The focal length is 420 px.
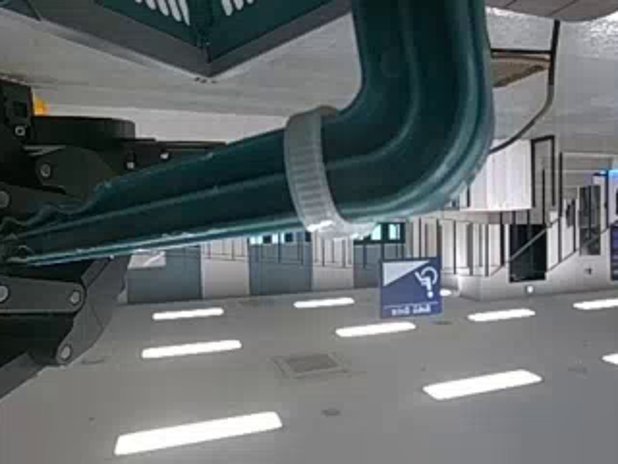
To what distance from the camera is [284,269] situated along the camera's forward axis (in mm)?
7073

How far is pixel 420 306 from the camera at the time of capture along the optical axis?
3.838m

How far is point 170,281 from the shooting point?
278.92 inches

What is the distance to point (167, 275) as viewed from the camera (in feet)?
23.295

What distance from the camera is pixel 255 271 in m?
7.069

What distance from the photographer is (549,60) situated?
5.444 ft

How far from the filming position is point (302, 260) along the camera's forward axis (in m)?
7.071

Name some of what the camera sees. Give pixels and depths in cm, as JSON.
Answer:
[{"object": "blue hanging sign", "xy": [410, 287], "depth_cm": 381.5}]
